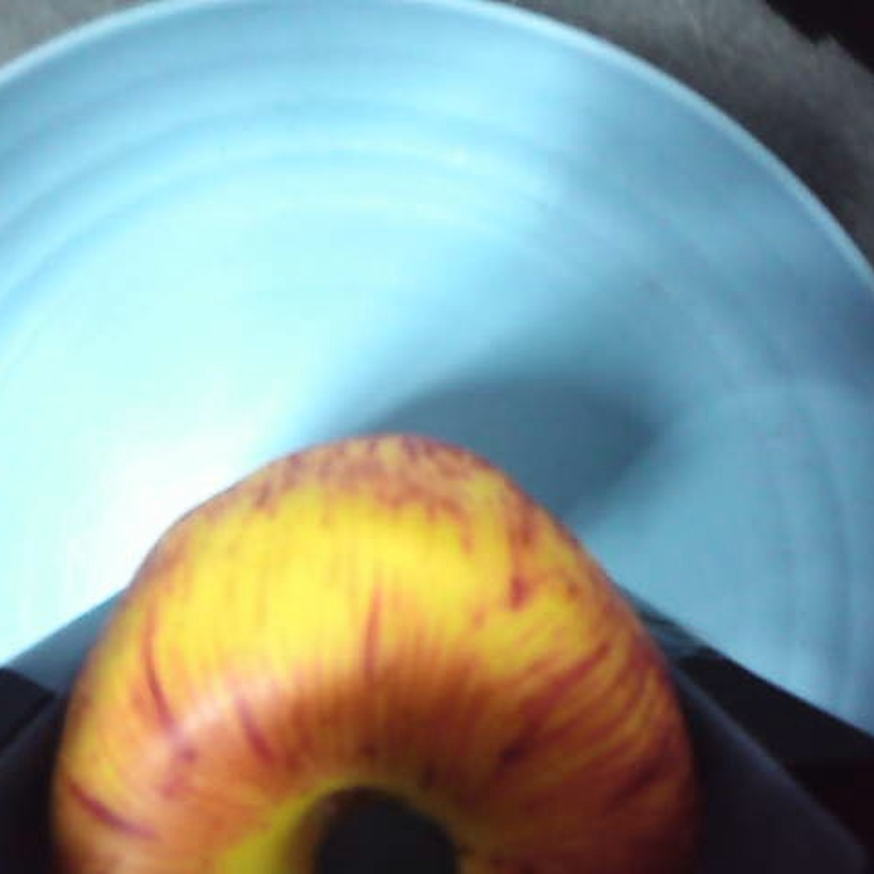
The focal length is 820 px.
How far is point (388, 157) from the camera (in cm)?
13.9
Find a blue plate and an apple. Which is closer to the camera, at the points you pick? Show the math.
Blue plate: at (142, 274), depth ≈ 14.7 cm
Apple: at (379, 640), depth ≈ 7.2 cm
Compare the depths: 7.2 < 14.7
Answer: apple
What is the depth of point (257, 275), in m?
0.14
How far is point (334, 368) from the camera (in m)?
0.14
